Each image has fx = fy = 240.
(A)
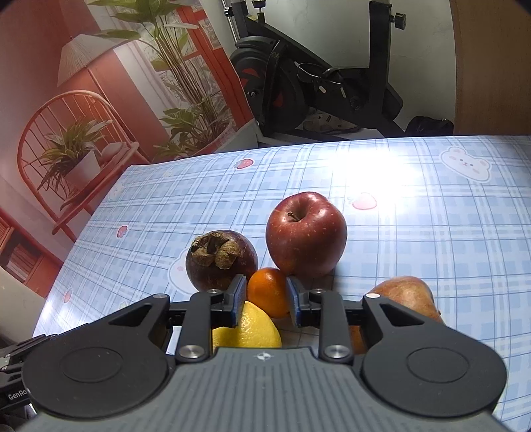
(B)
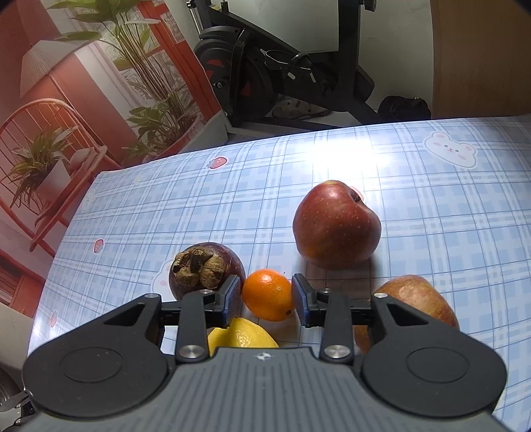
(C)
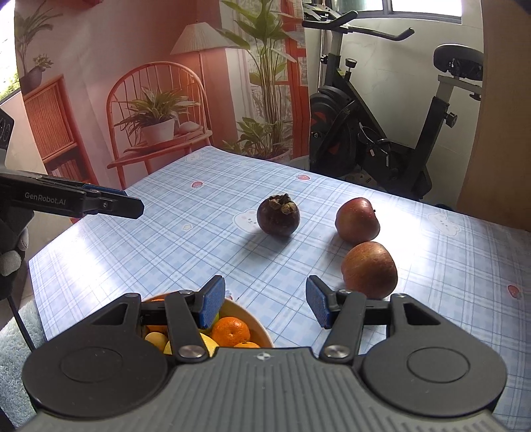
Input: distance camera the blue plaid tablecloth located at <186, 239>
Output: The depth is 0.378m.
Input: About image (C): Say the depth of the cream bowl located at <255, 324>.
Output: Close to 0.222m.
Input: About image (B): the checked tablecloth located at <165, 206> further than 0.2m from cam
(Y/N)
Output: Y
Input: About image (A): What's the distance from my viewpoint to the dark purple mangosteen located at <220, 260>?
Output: Close to 0.180m.
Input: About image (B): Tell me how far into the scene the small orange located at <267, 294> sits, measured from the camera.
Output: Its depth is about 0.144m.
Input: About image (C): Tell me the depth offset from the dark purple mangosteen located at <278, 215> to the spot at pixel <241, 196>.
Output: That's about 0.137m.
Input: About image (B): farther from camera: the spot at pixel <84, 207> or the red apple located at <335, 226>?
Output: The spot at pixel <84, 207> lies farther out.
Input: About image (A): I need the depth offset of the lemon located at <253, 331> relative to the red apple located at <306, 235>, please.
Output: Just about -0.039m.
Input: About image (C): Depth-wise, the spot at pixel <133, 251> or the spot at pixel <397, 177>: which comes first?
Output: The spot at pixel <133, 251> is closest.
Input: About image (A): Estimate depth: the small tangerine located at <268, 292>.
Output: Maybe 0.173m.
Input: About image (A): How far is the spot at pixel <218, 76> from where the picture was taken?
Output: About 0.889m.
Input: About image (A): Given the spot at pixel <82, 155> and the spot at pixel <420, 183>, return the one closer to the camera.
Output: The spot at pixel <420, 183> is closer to the camera.
